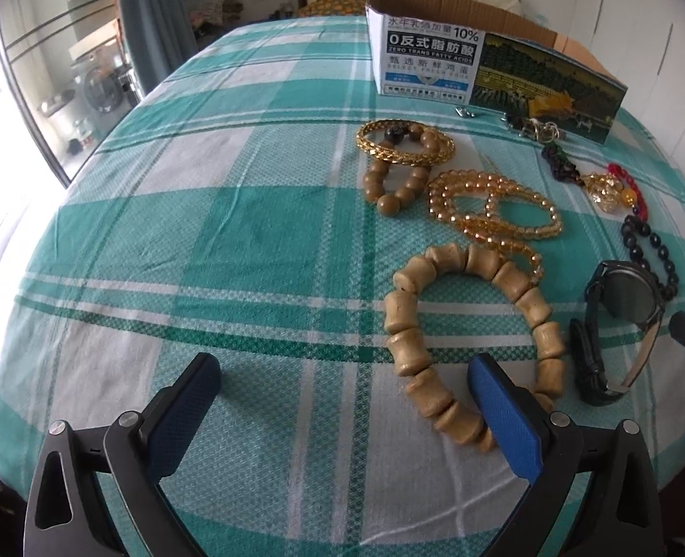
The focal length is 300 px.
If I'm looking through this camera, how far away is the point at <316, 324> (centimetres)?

12.3

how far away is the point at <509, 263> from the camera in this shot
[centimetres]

12.1

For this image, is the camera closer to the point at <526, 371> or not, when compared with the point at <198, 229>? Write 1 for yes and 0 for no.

1

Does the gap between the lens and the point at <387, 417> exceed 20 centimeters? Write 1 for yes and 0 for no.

0

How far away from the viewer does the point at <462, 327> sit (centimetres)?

12.0

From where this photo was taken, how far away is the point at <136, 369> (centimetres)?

11.0

